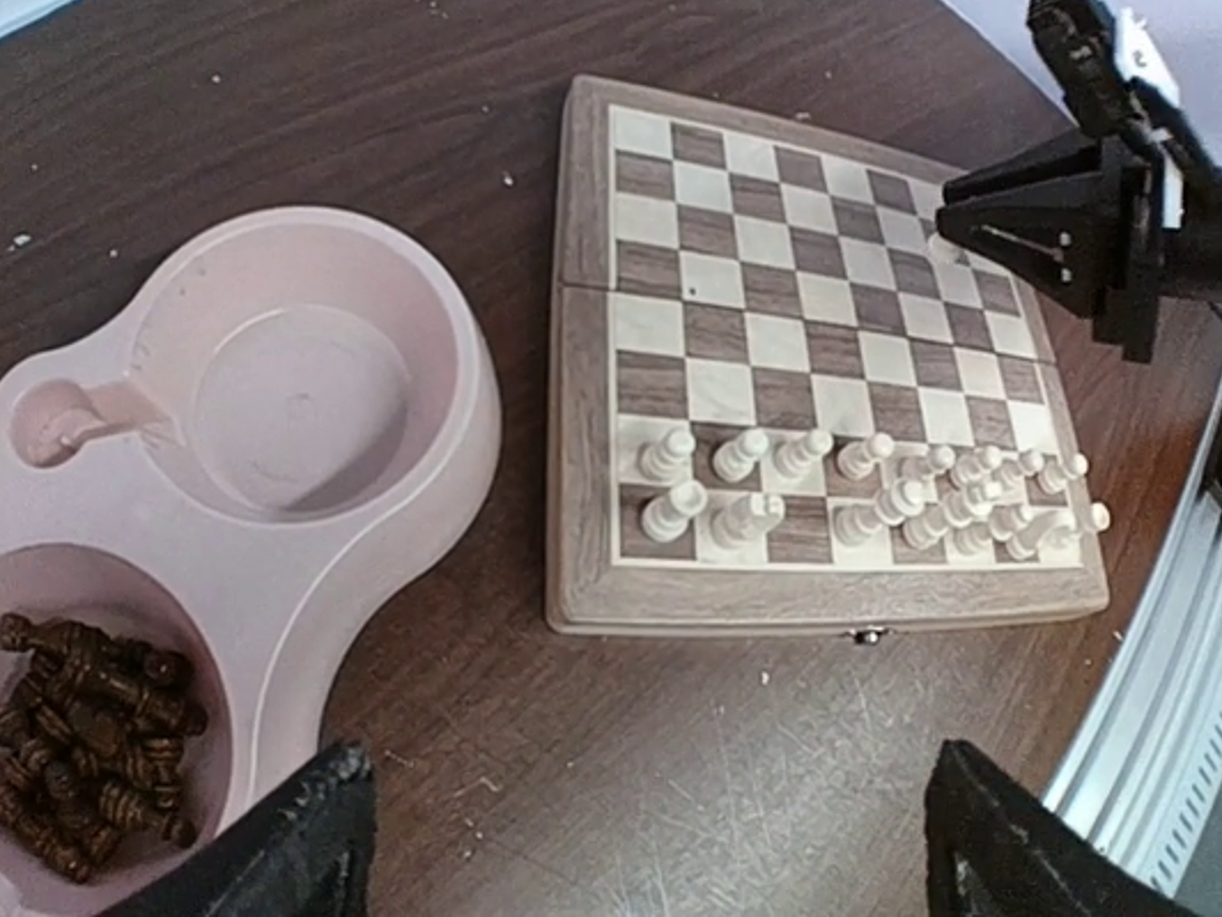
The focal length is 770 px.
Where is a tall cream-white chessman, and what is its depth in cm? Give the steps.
Position in the image: (667, 513)
Edge pixels: (648, 536), (699, 486)
Apparent span = sqrt((699 - 648)^2 + (536 - 486)^2) = 71 px
Real span: about 2.7 cm
Distance = focal length * real span / apparent span = 770 * 2.7 / 71 = 29.3 cm
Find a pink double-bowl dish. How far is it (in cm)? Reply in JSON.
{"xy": [223, 474], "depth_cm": 26.5}
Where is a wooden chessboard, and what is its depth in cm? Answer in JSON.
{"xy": [749, 283], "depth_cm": 36.3}
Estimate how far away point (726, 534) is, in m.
0.295
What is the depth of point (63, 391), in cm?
22.2
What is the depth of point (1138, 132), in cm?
23.1
